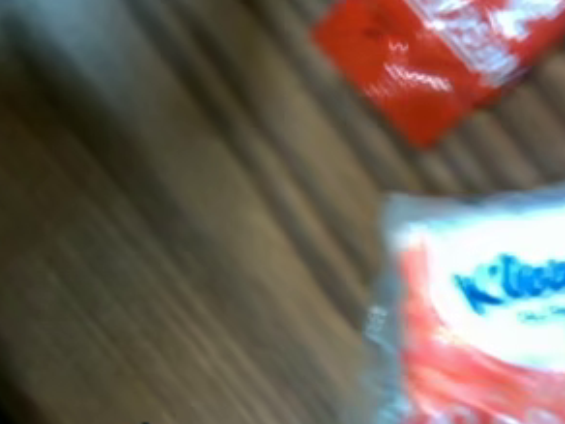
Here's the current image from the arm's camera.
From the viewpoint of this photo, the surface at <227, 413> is 16.9 centimetres away.
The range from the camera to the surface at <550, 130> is 13.6 centimetres.
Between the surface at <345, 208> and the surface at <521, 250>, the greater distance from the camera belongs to the surface at <345, 208>.
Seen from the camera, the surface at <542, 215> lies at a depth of 11.1 centimetres.
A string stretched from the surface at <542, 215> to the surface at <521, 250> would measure 0.6 centimetres.
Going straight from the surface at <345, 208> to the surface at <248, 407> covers 6.0 centimetres.
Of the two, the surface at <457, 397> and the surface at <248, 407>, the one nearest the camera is the surface at <457, 397>.
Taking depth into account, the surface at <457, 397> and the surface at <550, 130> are 5.6 centimetres apart.
